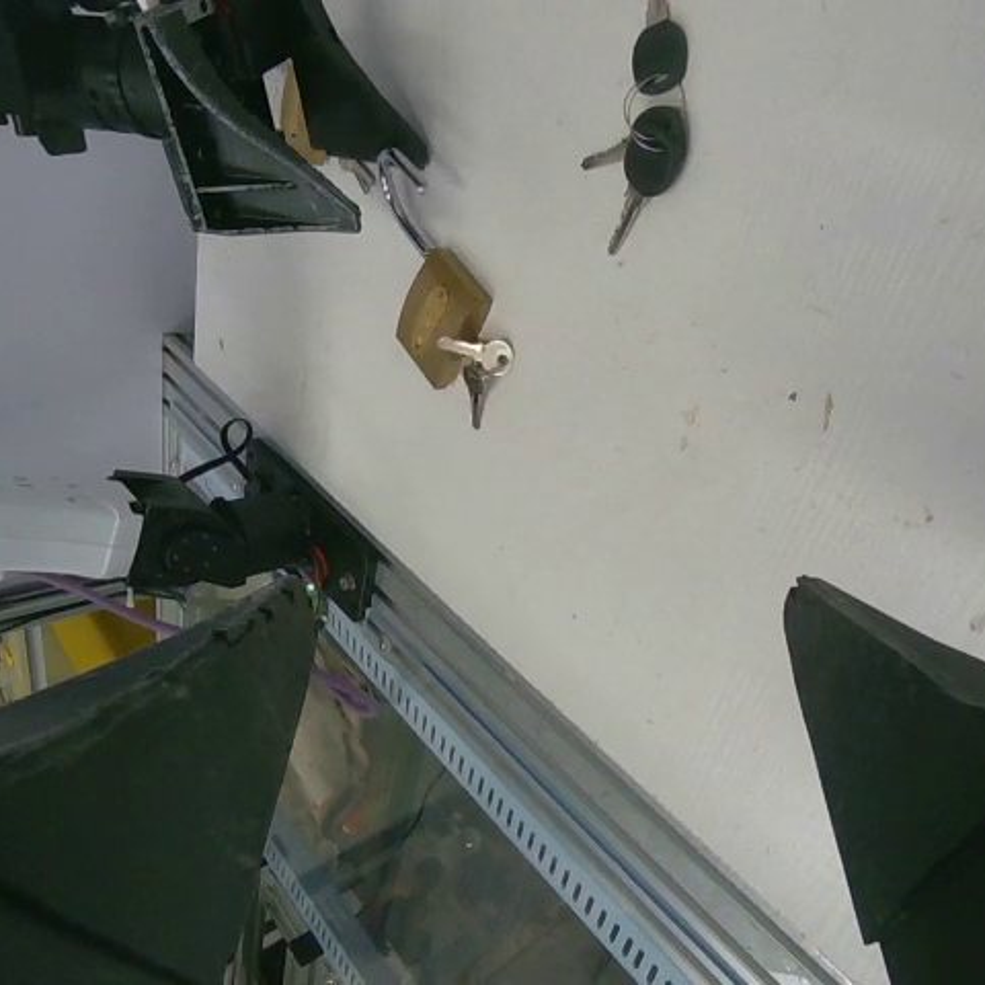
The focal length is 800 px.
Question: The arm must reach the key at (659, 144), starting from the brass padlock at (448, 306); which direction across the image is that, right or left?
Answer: right

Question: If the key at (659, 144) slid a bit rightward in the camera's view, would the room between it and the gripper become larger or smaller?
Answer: larger

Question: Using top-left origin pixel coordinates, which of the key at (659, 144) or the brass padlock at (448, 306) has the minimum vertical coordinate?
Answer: the key

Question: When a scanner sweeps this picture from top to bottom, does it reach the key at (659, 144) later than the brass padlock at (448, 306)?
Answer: no

